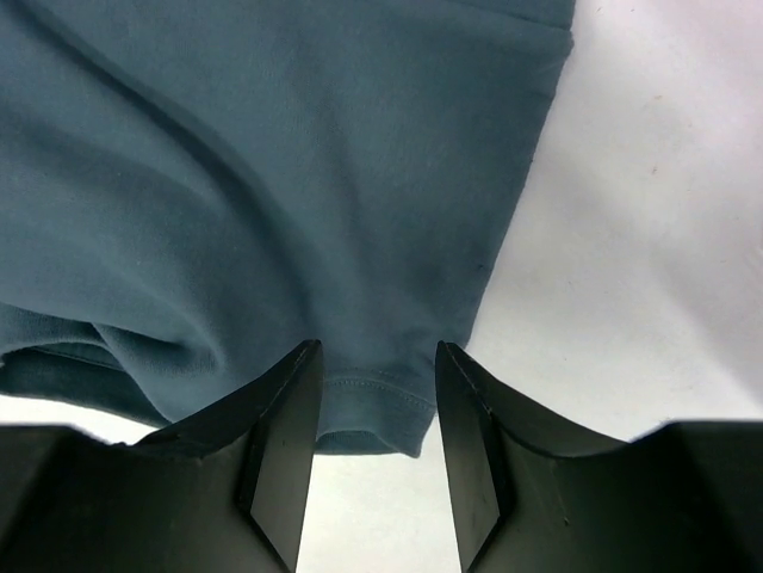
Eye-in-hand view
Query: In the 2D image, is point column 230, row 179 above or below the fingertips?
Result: Above.
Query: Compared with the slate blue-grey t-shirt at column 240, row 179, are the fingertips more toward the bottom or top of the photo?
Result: Bottom.
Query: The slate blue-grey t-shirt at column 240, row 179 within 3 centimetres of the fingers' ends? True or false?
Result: False.
